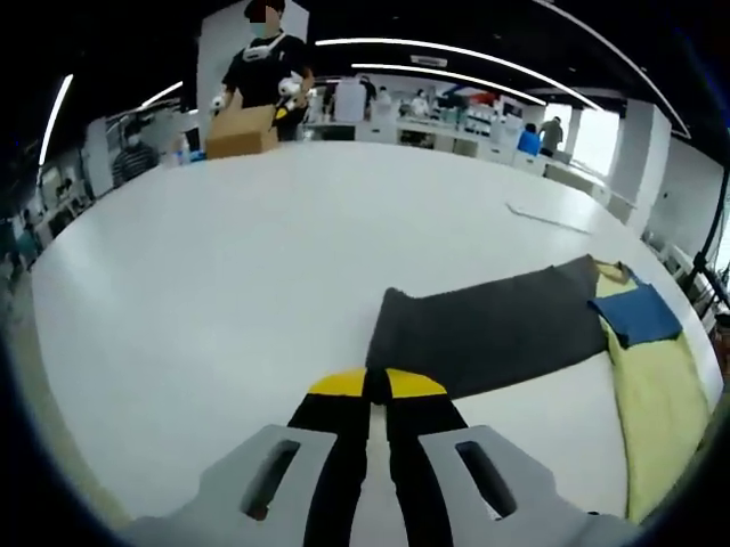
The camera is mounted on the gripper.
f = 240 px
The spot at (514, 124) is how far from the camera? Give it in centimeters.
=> 179.2 centimeters.
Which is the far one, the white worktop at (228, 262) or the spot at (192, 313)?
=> The white worktop at (228, 262).
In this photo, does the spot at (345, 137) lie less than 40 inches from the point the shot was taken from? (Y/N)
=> N.
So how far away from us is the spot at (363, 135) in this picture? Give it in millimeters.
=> 2123 millimeters.
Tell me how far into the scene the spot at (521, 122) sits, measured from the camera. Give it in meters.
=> 1.751 meters.
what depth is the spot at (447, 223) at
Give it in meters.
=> 0.365 meters.
